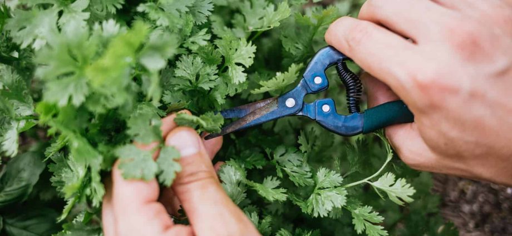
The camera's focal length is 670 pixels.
Question: Work out how far the green rubber grip at [386, 116] is from the camera's viewpoint. A rough figure will do.
Answer: Roughly 49cm.

Question: Along the viewing direction, how far away is the coil spring at [350, 86]? A rough figure will do.
Answer: Roughly 50cm.

Question: From the camera, how far is the pruning shears at [320, 106]? A rough figure will do.
Answer: Roughly 50cm.

